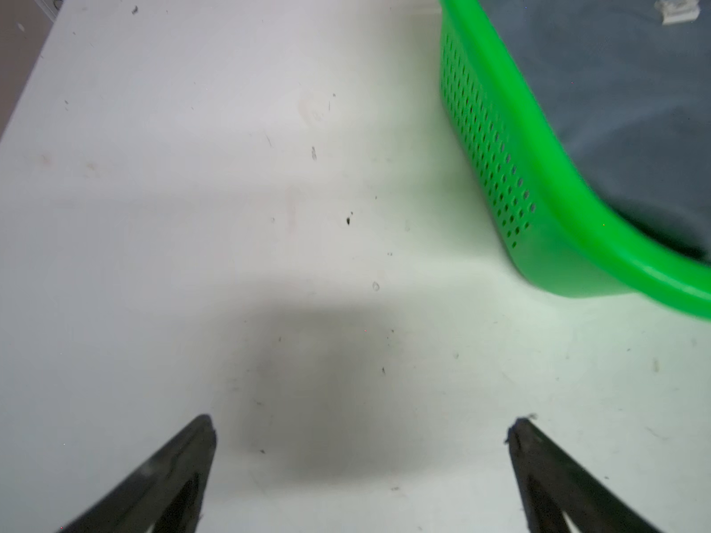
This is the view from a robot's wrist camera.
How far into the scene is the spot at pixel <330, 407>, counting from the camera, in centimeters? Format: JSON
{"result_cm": 16.3}
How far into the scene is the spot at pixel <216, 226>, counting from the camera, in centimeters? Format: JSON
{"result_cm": 20.8}
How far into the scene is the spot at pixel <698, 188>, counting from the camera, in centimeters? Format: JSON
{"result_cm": 12.9}
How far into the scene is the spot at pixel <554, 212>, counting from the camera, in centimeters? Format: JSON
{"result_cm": 10.2}
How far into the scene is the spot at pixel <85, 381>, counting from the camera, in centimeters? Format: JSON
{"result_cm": 17.2}
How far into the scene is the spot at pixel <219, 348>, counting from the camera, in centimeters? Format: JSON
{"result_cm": 17.7}
